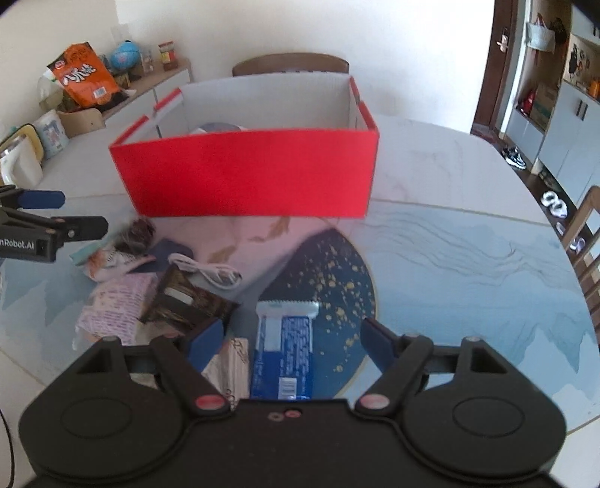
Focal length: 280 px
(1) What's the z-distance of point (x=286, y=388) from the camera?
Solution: 0.178 m
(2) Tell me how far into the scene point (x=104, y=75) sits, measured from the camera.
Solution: 0.525 m
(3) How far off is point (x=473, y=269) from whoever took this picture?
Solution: 0.252 m
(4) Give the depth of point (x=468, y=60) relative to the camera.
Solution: 0.768 m
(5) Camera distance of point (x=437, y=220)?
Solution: 0.301 m
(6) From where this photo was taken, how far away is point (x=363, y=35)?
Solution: 0.811 m
